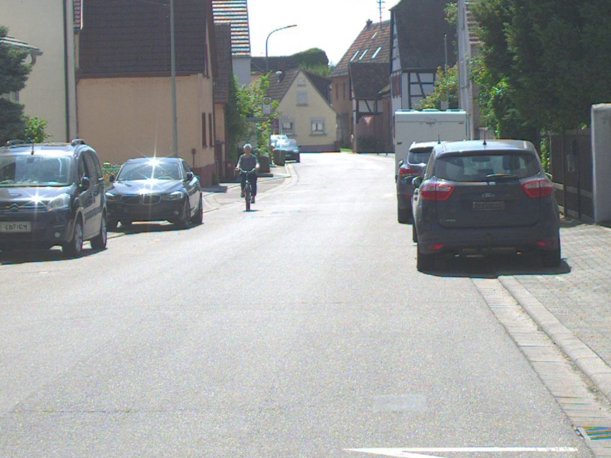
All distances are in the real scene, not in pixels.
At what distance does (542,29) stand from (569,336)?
900 inches

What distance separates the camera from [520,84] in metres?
47.7

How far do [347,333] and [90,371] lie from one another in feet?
11.3

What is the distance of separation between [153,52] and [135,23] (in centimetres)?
156

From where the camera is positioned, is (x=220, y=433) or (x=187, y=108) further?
(x=187, y=108)

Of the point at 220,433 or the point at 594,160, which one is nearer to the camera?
the point at 220,433

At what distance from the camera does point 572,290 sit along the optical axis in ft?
71.0

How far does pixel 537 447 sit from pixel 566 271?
14580 millimetres

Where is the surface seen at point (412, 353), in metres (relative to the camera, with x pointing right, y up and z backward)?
(0.80, -0.93, -15.40)

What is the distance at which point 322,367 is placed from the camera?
14.6 meters

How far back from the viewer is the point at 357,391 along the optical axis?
42.8ft

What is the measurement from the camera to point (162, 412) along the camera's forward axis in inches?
475

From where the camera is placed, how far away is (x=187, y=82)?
78700 mm

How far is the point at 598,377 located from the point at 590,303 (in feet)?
21.3

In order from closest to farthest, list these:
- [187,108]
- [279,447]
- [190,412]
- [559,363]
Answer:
1. [279,447]
2. [190,412]
3. [559,363]
4. [187,108]

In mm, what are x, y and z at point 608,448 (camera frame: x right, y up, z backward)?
(1555, -1119, -10553)

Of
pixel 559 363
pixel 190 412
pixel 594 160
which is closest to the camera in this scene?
pixel 190 412

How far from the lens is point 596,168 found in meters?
37.6

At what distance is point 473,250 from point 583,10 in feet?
45.5

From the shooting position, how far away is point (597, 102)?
37.9 metres

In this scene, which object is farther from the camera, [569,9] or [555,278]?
[569,9]

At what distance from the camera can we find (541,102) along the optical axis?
39.2 metres

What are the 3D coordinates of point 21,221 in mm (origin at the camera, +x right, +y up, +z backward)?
(-4296, 117, -31147)
